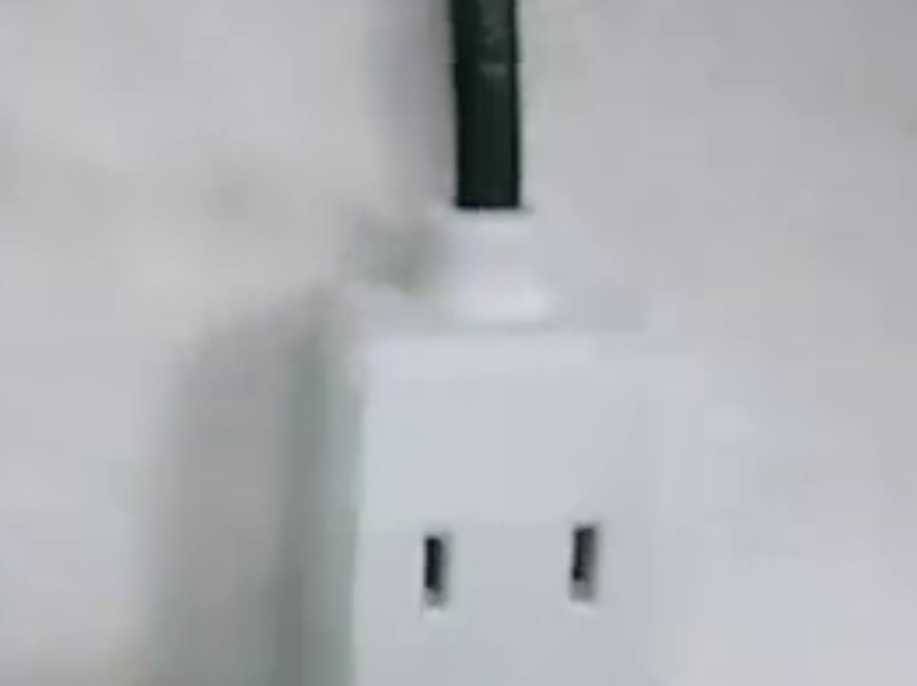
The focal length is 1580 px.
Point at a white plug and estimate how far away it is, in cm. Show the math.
Position in the image: (484, 670)
Edges: (317, 549), (649, 536)
Size in pixels = sqrt((649 - 317)**2 + (549 - 536)**2) = 332 px
True size ~ 2.9 cm
Depth = focal length * true size / size in pixels = 1580 * 2.9 / 332 = 13.8 cm
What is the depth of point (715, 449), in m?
0.150
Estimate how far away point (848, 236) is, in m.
0.141
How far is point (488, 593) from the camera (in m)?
0.137
